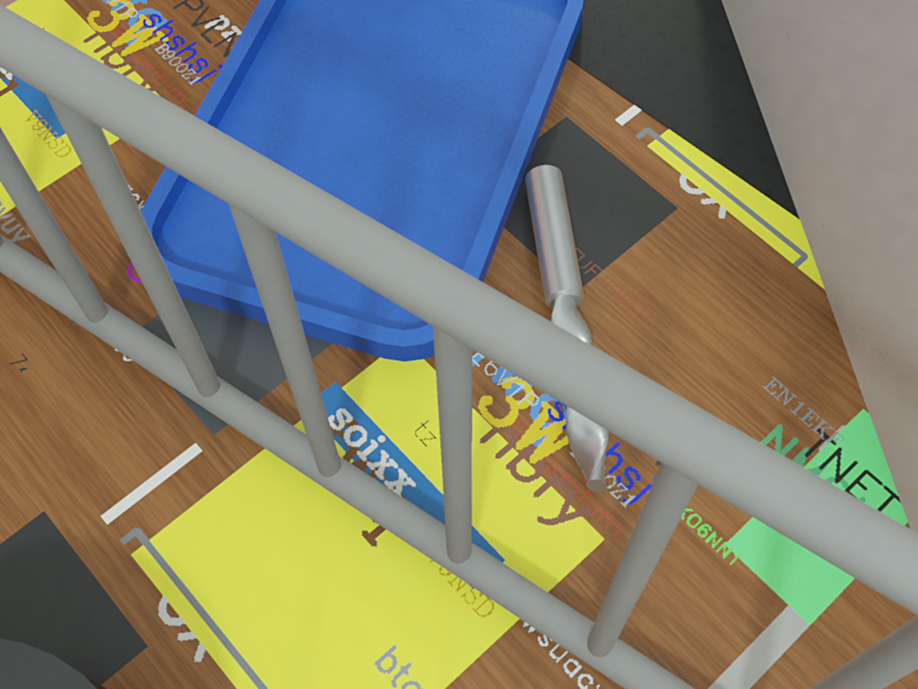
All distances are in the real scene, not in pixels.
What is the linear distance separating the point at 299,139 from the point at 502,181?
7.5cm

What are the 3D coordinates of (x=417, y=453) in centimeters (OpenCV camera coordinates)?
(-1.3, 3.3, 33.6)

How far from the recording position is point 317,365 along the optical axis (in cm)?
35.0

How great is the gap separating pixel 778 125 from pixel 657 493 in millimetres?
231

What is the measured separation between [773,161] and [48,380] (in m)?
0.254

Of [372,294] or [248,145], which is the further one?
[248,145]

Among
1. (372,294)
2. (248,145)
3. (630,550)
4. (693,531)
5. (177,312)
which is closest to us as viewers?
(630,550)

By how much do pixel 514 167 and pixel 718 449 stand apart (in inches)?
8.66

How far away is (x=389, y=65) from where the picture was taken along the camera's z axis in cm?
40.3

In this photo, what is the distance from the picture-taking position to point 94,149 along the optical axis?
0.744 feet

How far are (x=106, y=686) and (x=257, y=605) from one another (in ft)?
0.151

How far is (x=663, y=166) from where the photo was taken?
0.385m

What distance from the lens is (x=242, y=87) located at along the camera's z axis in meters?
0.399

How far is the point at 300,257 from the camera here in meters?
0.365

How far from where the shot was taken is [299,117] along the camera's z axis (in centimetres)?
39.2

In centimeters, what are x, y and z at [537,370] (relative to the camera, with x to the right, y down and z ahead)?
(1.2, 0.4, 17.5)

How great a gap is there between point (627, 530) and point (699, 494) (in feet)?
0.082

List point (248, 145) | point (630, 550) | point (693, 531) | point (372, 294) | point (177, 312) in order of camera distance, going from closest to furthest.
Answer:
point (630, 550)
point (177, 312)
point (693, 531)
point (372, 294)
point (248, 145)

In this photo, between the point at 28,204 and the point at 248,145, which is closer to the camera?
the point at 28,204

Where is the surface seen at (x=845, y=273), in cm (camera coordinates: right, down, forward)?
(12.0, -2.2, 34.3)

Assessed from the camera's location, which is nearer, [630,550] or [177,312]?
[630,550]

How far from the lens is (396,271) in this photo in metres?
0.182

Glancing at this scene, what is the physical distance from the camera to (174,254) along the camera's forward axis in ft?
1.201
